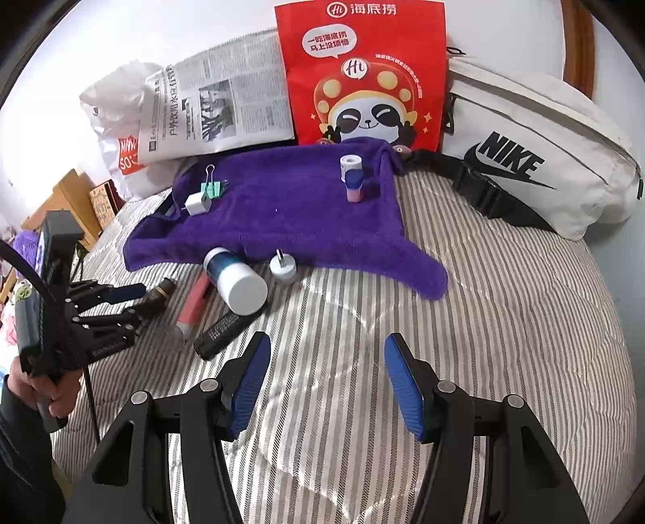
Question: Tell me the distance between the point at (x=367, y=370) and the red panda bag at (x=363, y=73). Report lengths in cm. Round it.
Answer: 36

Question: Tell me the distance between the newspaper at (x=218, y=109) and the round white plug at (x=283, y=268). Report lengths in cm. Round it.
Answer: 32

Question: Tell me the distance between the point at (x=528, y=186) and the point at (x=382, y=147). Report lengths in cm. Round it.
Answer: 21

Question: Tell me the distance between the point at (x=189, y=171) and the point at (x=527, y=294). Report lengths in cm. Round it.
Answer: 51

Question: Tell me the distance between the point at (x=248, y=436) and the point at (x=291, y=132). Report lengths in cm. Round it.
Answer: 40

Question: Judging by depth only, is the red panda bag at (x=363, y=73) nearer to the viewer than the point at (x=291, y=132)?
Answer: Yes.

